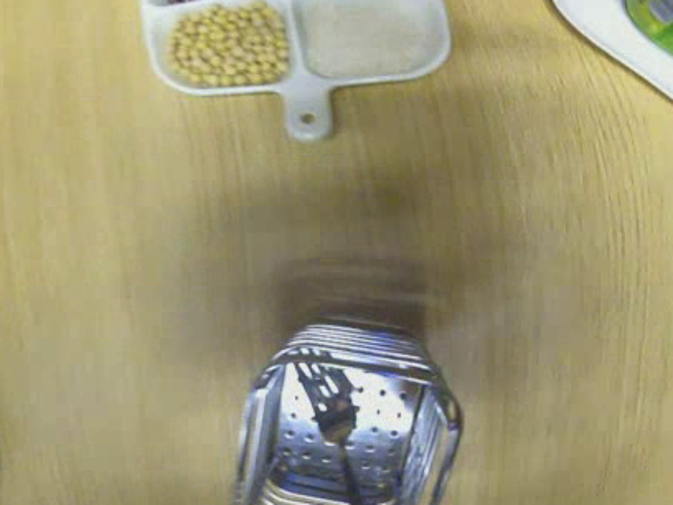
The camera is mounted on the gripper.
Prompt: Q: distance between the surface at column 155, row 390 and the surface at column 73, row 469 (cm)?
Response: 9.2

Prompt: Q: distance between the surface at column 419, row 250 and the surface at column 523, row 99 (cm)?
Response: 10.9

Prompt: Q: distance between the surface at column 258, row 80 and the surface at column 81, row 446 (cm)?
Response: 26.5

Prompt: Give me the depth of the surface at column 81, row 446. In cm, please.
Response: 28.3

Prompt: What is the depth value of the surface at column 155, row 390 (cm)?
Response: 27.9

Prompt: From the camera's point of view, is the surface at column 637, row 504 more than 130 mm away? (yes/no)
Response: yes

